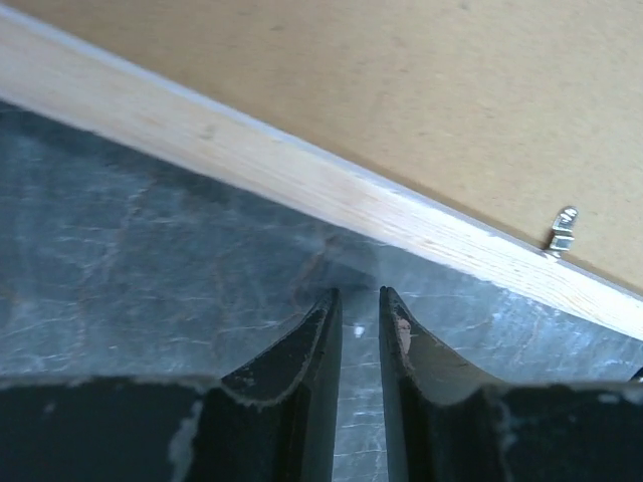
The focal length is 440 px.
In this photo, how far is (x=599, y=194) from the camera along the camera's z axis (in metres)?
0.139

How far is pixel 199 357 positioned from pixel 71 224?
5.9 cm

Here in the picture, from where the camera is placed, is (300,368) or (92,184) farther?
(92,184)

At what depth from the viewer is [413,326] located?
0.102 metres

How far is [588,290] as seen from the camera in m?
0.158

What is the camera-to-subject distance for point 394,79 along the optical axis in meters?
0.110

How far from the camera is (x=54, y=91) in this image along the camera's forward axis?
9.9 cm

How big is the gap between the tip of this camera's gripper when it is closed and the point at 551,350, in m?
0.105

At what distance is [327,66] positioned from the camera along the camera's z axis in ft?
0.349

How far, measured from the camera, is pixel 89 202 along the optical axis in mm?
121

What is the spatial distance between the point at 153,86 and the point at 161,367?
0.307 ft

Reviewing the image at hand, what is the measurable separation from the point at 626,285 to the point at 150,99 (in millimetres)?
182

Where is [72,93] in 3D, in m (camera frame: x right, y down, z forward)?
(-0.054, -0.032, 0.100)

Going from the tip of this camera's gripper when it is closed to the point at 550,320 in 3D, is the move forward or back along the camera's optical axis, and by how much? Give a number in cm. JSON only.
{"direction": "forward", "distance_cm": 3.0}

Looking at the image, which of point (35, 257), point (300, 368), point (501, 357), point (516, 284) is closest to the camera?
point (300, 368)

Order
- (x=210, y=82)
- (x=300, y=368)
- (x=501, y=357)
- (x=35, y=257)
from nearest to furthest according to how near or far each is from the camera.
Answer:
(x=300, y=368) → (x=210, y=82) → (x=35, y=257) → (x=501, y=357)

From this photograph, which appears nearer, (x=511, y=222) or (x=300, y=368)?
(x=300, y=368)

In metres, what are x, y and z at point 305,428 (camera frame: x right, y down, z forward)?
(-0.002, 0.028, 0.065)

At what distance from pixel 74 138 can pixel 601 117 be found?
0.147 metres

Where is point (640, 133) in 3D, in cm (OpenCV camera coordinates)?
(10.3, -3.5, 13.0)

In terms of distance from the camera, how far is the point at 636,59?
0.385 feet

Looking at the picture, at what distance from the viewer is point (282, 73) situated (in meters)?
0.106

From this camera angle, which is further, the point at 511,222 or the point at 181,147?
the point at 511,222

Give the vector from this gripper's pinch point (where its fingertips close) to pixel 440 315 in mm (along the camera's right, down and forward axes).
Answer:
(33, 10, 16)

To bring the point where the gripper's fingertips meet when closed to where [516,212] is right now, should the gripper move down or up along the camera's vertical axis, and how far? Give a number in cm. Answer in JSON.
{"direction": "up", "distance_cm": 2.8}

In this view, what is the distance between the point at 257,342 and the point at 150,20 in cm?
10.2

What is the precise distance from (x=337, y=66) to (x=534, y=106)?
5.9 centimetres
